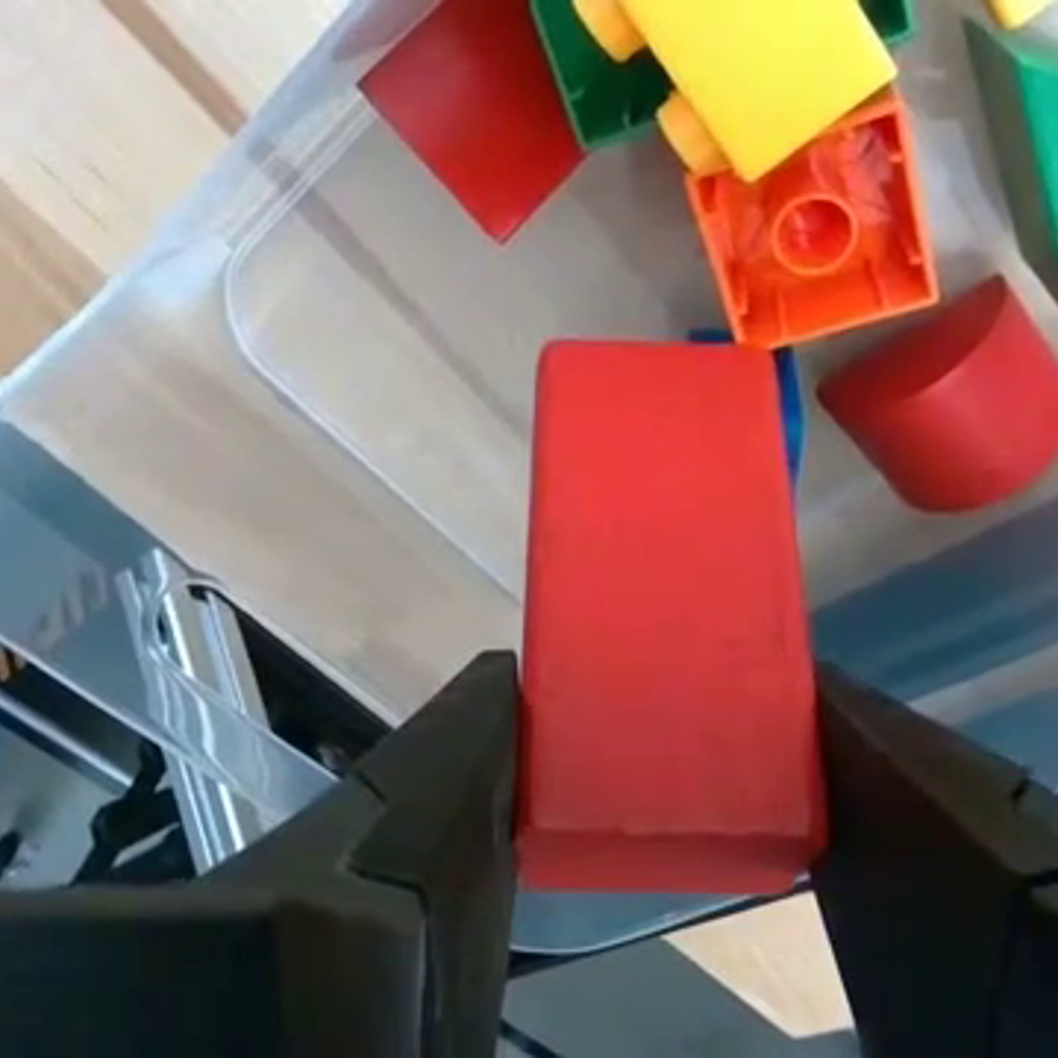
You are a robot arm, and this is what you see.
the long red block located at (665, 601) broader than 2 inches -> Nope.
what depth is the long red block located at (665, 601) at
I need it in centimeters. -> Looks like 9.7 centimeters.
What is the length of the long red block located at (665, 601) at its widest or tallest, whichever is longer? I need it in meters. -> around 0.061 meters
